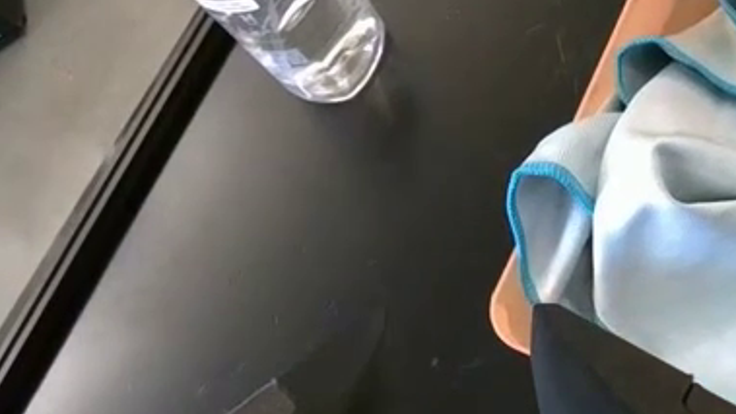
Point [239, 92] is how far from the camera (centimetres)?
Roughly 49.0 centimetres from the viewpoint.
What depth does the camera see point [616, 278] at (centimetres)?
Depth: 24.1 centimetres.
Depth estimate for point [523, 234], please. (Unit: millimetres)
It's 263 millimetres away.
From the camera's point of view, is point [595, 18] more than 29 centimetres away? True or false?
true
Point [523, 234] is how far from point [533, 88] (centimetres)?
It's about 15.1 centimetres.
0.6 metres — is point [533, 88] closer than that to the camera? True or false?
true
